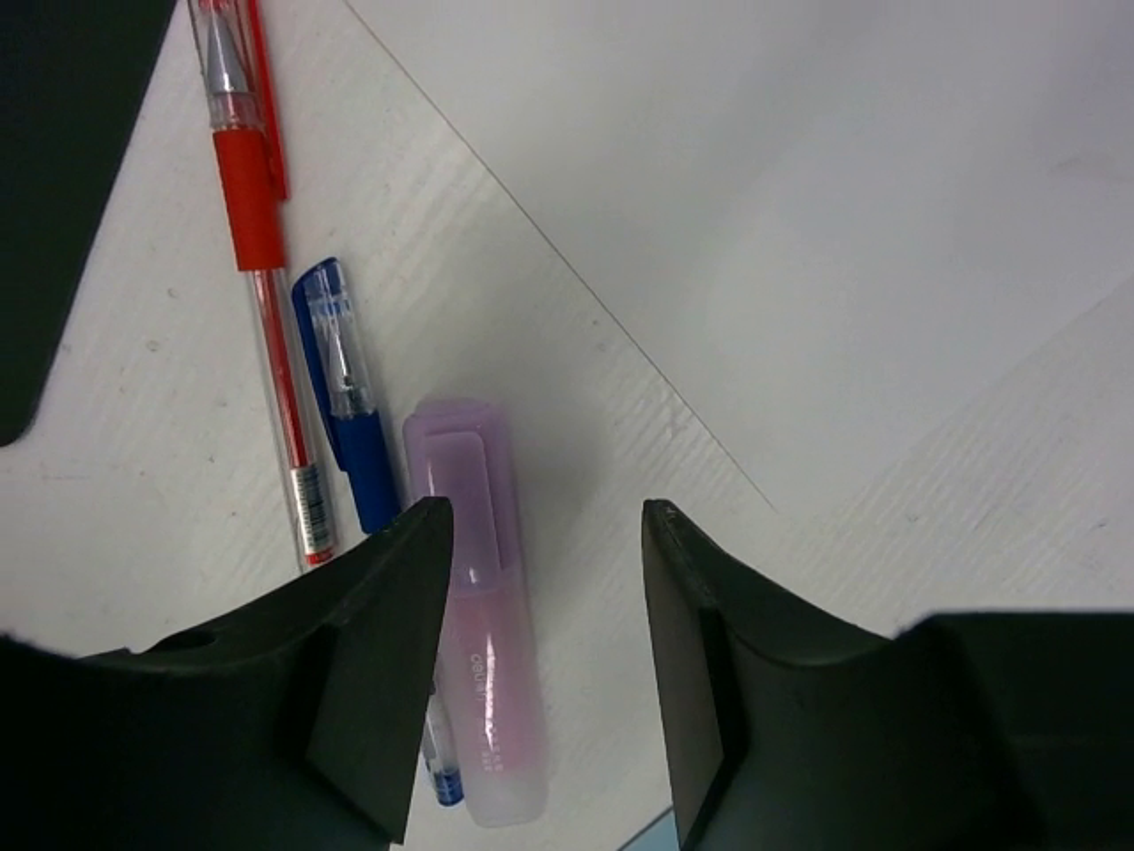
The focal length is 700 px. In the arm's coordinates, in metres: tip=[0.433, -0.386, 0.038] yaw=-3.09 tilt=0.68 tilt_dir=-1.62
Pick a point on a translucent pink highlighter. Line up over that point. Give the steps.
Translucent pink highlighter: at (458, 451)
Spot straight below the gripper: (540, 474)
Error right in the image ≈ -0.021 m
Error up in the image ≈ 0.009 m
Image right, in the arm's axes = (cos(yaw), sin(yaw)) = (cos(-3.09), sin(-3.09)) = (-0.999, -0.052)
Image up, in the arm's axes = (-sin(yaw), cos(yaw)) = (0.052, -0.999)
Move = error right × image right + error up × image up = -0.021 × (-0.999, -0.052) + 0.009 × (0.052, -0.999) = (0.021, -0.008) m
Target = tip + move = (0.433, -0.386) + (0.021, -0.008) = (0.454, -0.394) m
Length of the move = √(0.021² + (-0.008)²) = 0.022 m
Lined up before the move (within 0.02 m)? 0.022 ≥ 0.02, so no
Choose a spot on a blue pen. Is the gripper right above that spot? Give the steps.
Blue pen: at (325, 318)
Spot straight below the gripper: (540, 474)
Error right in the image ≈ -0.049 m
Error up in the image ≈ 0.040 m
Image right, in the arm's axes = (cos(yaw), sin(yaw)) = (cos(-3.09), sin(-3.09)) = (-0.999, -0.052)
Image up, in the arm's axes = (-sin(yaw), cos(yaw)) = (0.052, -0.999)
Move = error right × image right + error up × image up = -0.049 × (-0.999, -0.052) + 0.040 × (0.052, -0.999) = (0.051, -0.037) m
Target = tip + move = (0.433, -0.386) + (0.051, -0.037) = (0.484, -0.423) m
Length of the move = √(0.051² + (-0.037)²) = 0.063 m
Lined up (within 0.02 m)? 0.063 ≥ 0.02, so no
